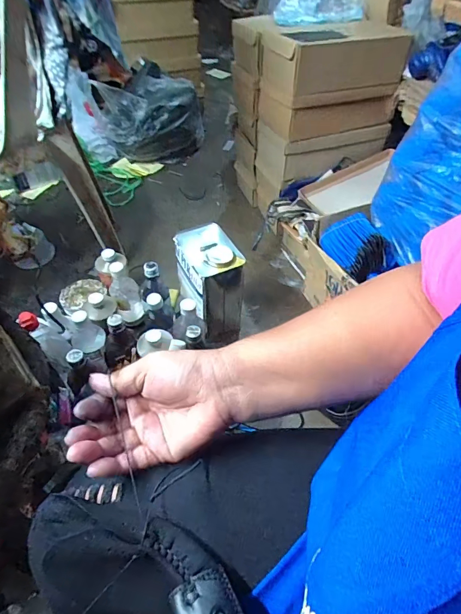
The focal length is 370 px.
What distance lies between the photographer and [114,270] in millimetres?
807

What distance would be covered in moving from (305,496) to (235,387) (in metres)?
0.10

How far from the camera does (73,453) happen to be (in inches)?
10.37

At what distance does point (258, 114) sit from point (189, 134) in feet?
1.55

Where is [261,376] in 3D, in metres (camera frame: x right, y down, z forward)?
(0.024, 0.053, 0.283)

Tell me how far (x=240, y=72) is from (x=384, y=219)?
0.60m

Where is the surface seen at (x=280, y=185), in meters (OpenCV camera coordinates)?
(0.140, -0.338, 1.027)

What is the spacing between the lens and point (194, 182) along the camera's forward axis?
1341mm

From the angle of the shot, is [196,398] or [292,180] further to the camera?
[292,180]

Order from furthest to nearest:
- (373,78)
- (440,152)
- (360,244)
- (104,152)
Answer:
(104,152), (373,78), (360,244), (440,152)

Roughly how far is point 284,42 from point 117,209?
0.68 metres

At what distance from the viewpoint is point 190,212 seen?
124.5cm

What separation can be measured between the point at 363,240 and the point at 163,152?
977 mm

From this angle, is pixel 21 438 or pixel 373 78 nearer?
pixel 21 438

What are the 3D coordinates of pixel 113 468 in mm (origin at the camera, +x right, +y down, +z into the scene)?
(-87, 120, 274)

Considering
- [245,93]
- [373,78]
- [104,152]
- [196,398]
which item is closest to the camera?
[196,398]

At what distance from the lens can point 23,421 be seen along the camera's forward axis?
471 millimetres

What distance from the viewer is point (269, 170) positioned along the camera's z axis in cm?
104.6

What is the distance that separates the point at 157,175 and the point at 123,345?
2.721 ft

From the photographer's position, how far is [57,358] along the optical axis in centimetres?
73.8

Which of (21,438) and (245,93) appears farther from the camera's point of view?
(245,93)

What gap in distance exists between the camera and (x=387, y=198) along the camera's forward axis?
76.4 centimetres

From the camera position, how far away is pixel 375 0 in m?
0.97
